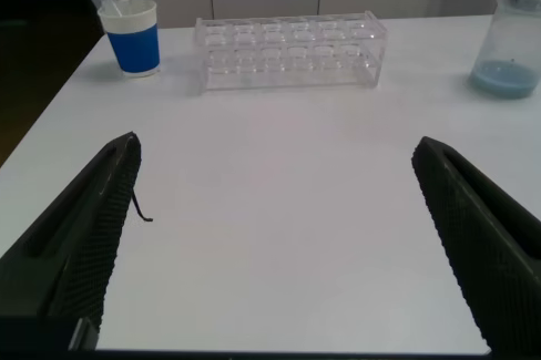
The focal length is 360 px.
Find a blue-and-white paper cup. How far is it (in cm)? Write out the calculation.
Pixel: (132, 28)
Endpoints: (126, 0), (131, 76)
Apparent size = sqrt((131 - 126)^2 + (76 - 0)^2) = 76 px
Actual size: about 10.4 cm
Depth = focal length * actual size / apparent size = 360 * 10.4 / 76 = 49.3 cm
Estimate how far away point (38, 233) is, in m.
0.076
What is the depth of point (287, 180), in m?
0.349
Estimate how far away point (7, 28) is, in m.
2.837
